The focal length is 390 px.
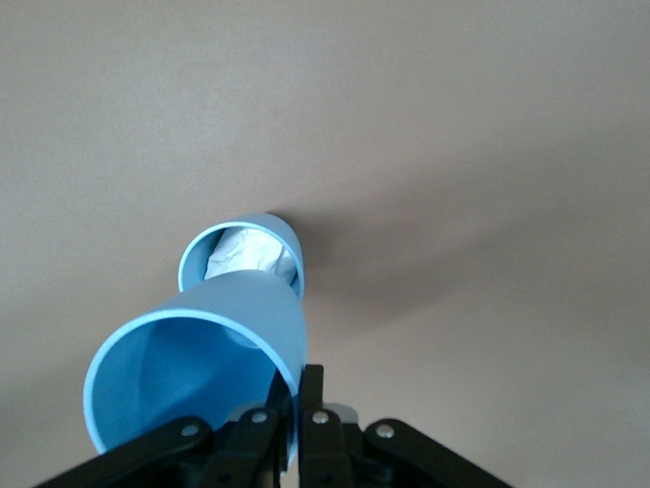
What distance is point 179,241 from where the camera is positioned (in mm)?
352

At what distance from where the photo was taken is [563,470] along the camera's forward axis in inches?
16.13

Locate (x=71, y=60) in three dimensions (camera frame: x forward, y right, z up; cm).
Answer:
(31.6, -20.8, 15.0)

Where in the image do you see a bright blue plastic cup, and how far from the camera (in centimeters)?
(198, 355), 20.7 centimeters

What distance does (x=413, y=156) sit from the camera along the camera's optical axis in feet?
1.095

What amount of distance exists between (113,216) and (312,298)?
19.2cm

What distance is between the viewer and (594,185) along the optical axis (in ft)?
1.113

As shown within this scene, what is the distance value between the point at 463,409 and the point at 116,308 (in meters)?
0.351

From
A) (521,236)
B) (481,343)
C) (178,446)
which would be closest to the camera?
(178,446)

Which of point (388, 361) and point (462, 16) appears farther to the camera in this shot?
point (388, 361)

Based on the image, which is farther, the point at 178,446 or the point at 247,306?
the point at 247,306

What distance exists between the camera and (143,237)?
0.351 m

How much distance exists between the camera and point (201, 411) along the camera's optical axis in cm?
18.6

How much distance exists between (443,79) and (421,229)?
125mm

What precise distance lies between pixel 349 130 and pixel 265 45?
0.312ft

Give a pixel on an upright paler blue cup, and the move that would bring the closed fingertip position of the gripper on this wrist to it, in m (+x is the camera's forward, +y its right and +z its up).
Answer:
[243, 254], offset (0.141, -0.054, 0.053)

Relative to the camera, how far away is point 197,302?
0.141 m

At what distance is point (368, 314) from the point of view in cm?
36.7

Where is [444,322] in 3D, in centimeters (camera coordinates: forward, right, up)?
(36.9, 11.0, -7.3)
